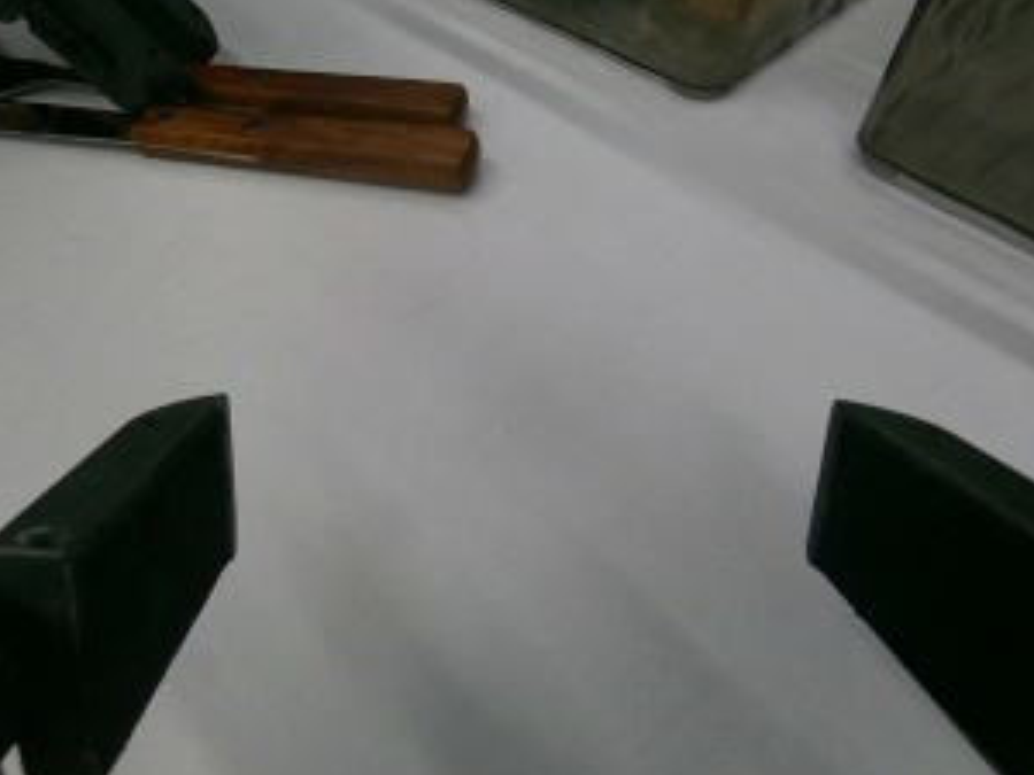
Tell me how wide the brown wooden handle at (418,156) is. Tell me briefly. -> About 1.6 centimeters across.
Please report the distance between the lens and the brown wooden handle at (418,156). Tell me briefly. -> 19.0 centimeters from the camera.
